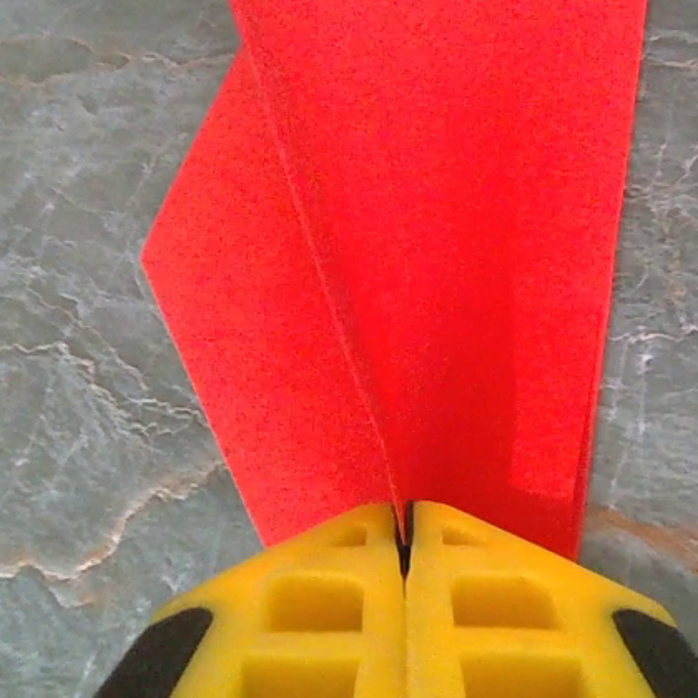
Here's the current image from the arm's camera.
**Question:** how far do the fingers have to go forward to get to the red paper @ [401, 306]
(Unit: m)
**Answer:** 0.034 meters

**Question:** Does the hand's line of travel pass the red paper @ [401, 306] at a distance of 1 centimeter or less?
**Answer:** no

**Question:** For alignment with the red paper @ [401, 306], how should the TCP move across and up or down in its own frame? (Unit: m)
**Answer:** left by 0.002 meters, up by 0.020 meters

